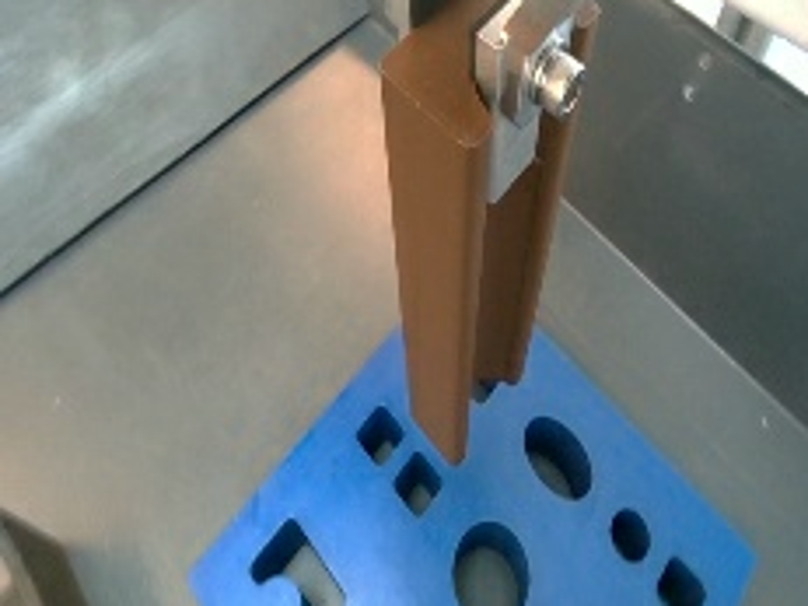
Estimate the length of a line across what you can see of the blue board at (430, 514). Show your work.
Actual size ≈ 28.0 cm
Opposite edges: (239, 514), (718, 514)
Size in the image = 718 − 239 = 479 px
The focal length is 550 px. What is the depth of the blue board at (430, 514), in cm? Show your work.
Depth = focal length × actual size / size in the image = 550 × 28.0 / 479 = 32.2 cm
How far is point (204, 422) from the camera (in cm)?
39.2
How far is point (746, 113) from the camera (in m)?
0.352
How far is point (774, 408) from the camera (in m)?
0.401
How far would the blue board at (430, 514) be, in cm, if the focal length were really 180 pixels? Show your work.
Depth = focal length × actual size / size in the image = 180 × 28.0 / 479 = 10.5 cm
